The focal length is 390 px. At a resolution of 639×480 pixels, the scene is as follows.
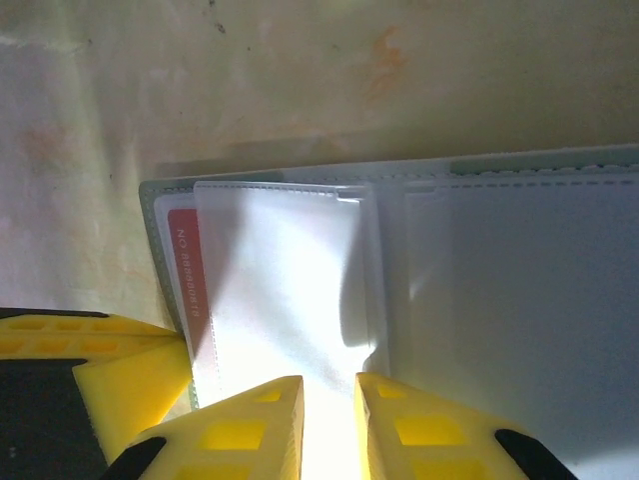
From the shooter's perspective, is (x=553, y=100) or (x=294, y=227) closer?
(x=553, y=100)

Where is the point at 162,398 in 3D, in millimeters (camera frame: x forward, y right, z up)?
(124, -51, -51)

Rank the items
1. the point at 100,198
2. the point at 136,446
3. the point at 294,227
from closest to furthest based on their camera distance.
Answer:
the point at 136,446 → the point at 294,227 → the point at 100,198

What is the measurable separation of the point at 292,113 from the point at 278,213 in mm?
25

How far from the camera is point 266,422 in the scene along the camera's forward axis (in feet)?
0.23

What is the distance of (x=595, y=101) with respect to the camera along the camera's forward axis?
0.209 ft

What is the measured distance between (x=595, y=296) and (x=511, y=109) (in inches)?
1.45

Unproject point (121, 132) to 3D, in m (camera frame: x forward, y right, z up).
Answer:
(0.139, -0.073, 0.039)

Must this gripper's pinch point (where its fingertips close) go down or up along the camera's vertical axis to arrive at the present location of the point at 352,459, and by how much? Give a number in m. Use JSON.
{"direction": "down", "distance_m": 0.025}

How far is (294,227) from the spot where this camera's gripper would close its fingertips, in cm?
4.1

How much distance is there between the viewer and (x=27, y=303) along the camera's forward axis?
0.23 meters

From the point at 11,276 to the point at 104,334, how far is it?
167 mm

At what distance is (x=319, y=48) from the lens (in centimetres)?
8.9

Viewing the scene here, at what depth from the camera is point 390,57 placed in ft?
0.26

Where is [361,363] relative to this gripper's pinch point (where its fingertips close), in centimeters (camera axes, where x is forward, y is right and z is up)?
(0.5, 0.8, 0.6)

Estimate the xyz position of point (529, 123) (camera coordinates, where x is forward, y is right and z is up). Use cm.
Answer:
(6.9, 3.7, 2.1)

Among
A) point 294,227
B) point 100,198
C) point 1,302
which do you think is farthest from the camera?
point 1,302

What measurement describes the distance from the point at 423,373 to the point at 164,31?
0.394 ft

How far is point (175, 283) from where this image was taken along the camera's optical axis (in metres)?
0.12

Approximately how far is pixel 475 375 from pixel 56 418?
0.11 m

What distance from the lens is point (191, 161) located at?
0.12 meters

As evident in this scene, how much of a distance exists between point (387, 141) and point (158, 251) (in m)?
0.09

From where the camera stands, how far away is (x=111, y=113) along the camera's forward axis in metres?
0.14

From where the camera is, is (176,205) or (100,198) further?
(100,198)

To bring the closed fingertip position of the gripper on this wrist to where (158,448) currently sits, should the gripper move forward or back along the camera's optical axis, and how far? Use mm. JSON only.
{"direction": "back", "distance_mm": 32}

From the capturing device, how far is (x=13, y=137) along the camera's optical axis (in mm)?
190
